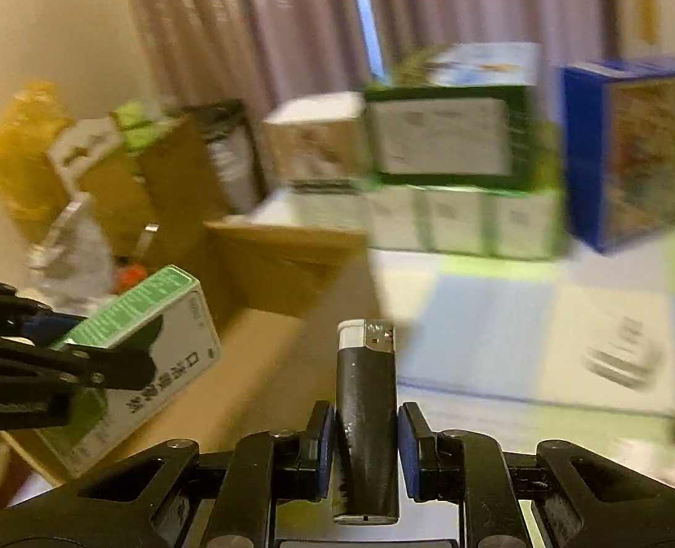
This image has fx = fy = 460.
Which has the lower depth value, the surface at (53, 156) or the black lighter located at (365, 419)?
The black lighter located at (365, 419).
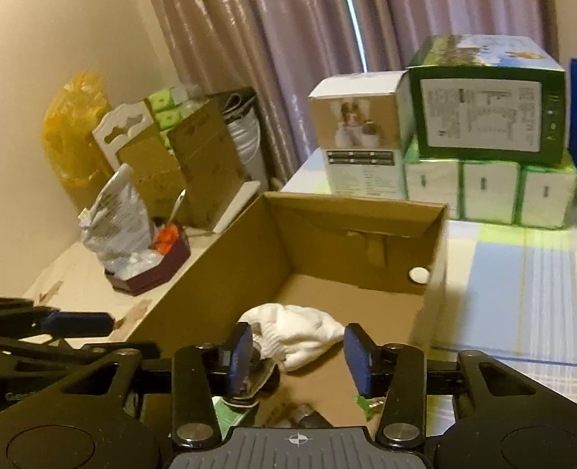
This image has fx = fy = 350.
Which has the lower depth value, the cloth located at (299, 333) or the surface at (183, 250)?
The cloth located at (299, 333).
